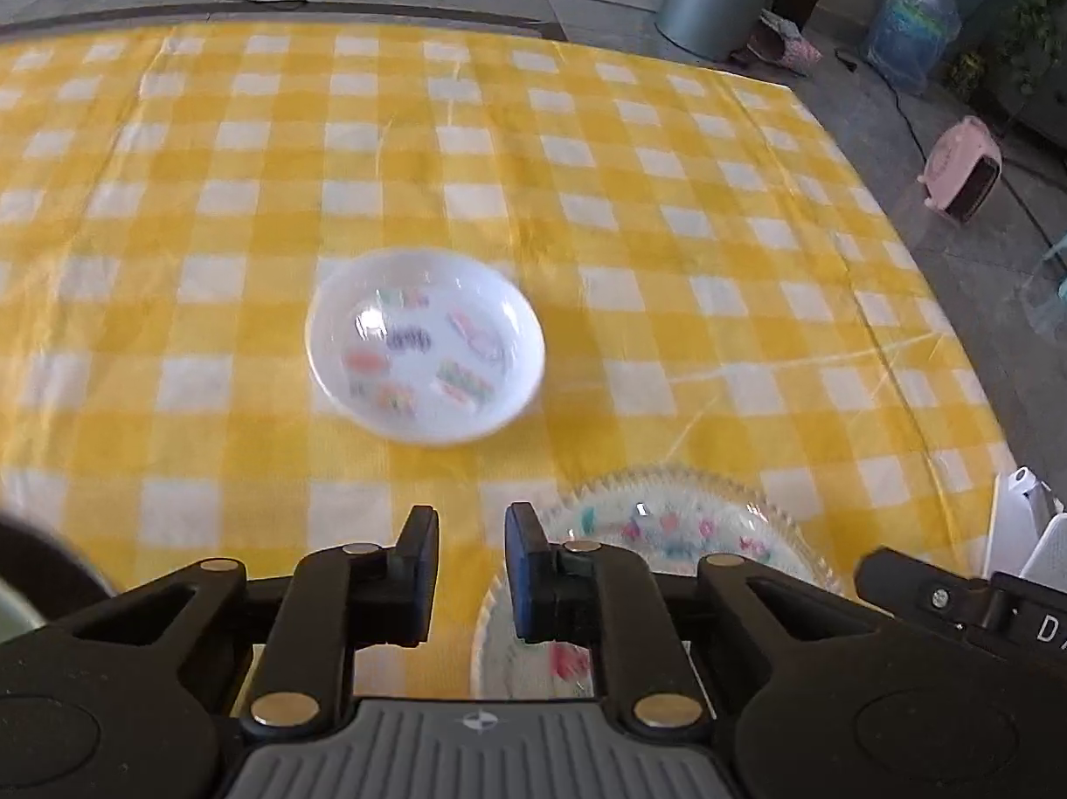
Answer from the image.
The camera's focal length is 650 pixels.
The way the yellow-checked cloth @ (125, 201) must go, vertically in the frame, to land at the scalloped plate @ (685, 525) is down.
Answer: to be horizontally centred in the photo, the yellow-checked cloth @ (125, 201) moves right.
If the robot picked up the small white patterned dish @ (426, 345), it would carry it to the scalloped plate @ (685, 525) by moving it to the right in the frame.
In image terms, the vertical direction the scalloped plate @ (685, 525) must move to reach the small white patterned dish @ (426, 345) is up.
